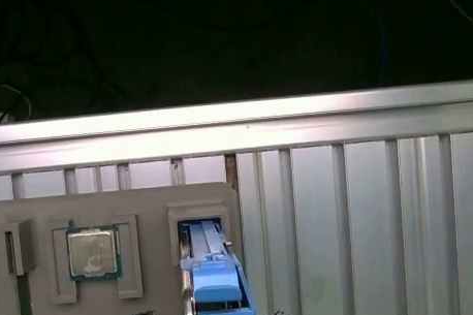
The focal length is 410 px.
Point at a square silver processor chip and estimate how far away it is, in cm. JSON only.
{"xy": [91, 247], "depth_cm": 28.3}
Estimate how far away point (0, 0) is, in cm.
112.3
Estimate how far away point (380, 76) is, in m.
1.134
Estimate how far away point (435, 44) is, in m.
1.127
